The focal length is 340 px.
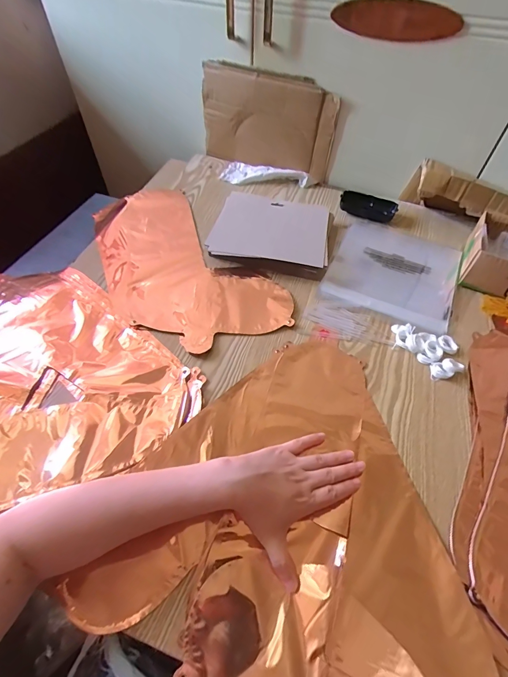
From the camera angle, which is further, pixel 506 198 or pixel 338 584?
pixel 506 198

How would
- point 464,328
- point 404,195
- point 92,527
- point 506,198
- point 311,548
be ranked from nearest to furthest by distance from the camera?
point 92,527 → point 311,548 → point 464,328 → point 506,198 → point 404,195

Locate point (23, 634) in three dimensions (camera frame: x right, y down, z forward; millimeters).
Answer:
(-492, 631, 726)

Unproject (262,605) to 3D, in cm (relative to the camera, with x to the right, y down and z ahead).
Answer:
(0.8, 24.9, 31.7)

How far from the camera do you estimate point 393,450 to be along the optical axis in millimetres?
409

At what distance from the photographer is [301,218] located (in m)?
0.63

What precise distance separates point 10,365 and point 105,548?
11.19 inches

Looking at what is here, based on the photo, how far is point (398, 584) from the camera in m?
0.33

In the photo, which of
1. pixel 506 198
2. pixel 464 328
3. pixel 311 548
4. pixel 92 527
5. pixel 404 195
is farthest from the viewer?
pixel 404 195

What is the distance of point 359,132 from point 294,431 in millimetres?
605

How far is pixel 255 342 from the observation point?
0.50 metres

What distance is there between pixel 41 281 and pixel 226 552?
485mm

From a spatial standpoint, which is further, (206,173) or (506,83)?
(206,173)

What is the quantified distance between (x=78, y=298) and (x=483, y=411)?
595 millimetres

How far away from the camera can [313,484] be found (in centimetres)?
36.5

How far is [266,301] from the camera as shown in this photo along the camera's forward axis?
53.8cm

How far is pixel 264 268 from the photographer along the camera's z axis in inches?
23.50

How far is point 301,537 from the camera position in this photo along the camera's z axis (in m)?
0.35

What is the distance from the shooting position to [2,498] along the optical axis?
36.9 centimetres

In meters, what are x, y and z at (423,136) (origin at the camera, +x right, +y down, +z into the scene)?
(0.323, -0.387, 0.651)

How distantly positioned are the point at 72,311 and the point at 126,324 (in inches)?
3.36

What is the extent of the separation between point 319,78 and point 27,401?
2.383 feet

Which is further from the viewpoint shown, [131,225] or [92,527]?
[131,225]
